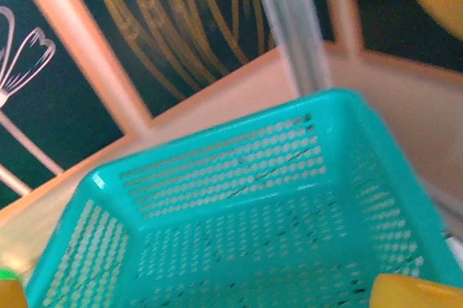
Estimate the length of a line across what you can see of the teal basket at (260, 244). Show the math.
True size ≈ 35.9 cm
Edge pixels: (45, 250), (438, 212)
Size in the image = √((438 - 45)² + (250 - 212)²) = 395 px
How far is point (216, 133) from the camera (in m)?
0.41
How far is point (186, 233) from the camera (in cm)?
45.1
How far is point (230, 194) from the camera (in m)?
0.45
